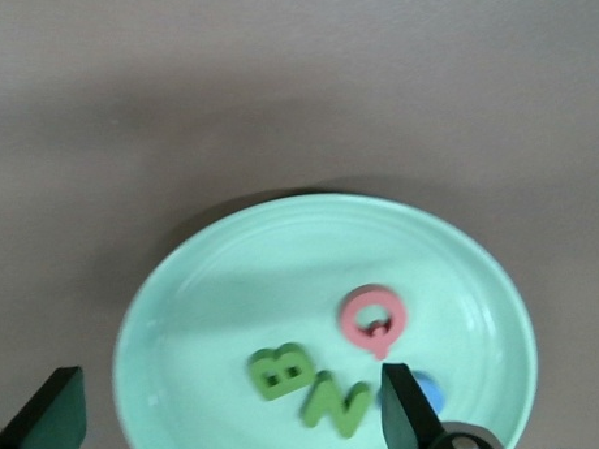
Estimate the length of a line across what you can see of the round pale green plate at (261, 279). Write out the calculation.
Actual size ≈ 19.1 cm
Edge pixels: (117, 346), (534, 346)
Size in the image = 534 − 117 = 417 px
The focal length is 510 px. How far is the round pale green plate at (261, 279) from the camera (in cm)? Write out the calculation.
Distance from the camera = focal length × actual size / size in the image = 510 × 19.1 / 417 = 23.4 cm
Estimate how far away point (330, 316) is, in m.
0.251
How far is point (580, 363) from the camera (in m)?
0.261
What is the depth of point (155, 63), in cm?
22.1
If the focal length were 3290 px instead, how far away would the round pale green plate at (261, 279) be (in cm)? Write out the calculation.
Distance from the camera = focal length × actual size / size in the image = 3290 × 19.1 / 417 = 150.7 cm
